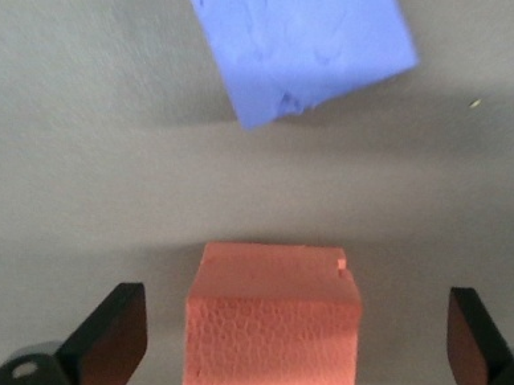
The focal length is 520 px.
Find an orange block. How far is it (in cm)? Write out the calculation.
Position in the image: (274, 308)
Edges: (185, 337), (356, 345)
Size in pixels = sqrt((356 - 185)^2 + (345 - 337)^2) = 171 px
Actual size ≈ 5.6 cm
Distance from the camera = focal length * actual size / size in pixels = 520 * 5.6 / 171 = 17.0 cm
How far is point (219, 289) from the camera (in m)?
0.171
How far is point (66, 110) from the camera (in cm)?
21.2
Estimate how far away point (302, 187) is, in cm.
22.6
